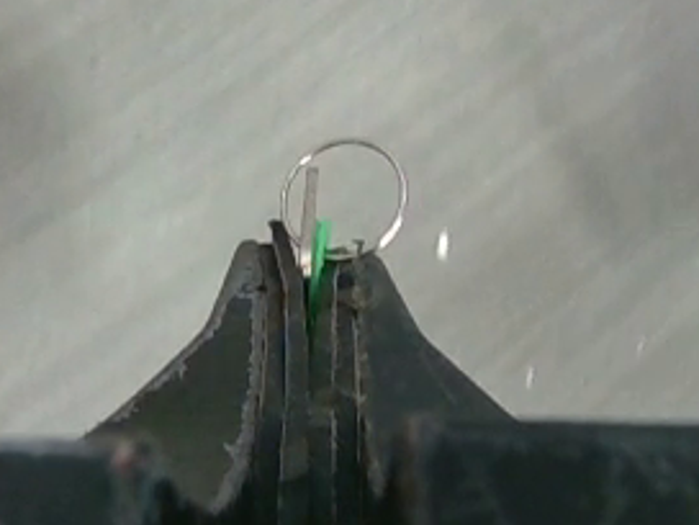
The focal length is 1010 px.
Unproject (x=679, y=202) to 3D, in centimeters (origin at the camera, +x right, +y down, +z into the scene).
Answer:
(12.4, -2.3, 37.9)

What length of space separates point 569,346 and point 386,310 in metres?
0.268

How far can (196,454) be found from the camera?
0.251 ft

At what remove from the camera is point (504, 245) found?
0.351 m

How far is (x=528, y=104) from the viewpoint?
34.3cm

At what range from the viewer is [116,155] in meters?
0.290

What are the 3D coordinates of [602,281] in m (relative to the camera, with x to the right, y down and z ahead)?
(0.092, 0.006, 0.372)

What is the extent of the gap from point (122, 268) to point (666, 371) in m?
0.215

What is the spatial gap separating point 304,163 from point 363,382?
0.224 m

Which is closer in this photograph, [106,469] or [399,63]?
[106,469]

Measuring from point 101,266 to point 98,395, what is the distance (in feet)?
0.127

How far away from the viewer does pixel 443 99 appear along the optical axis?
1.080 ft

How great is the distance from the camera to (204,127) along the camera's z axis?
29.8cm

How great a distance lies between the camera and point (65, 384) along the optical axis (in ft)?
0.978

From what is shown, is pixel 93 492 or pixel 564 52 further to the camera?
pixel 564 52

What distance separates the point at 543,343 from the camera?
36.7cm

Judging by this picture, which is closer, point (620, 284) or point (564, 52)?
point (564, 52)

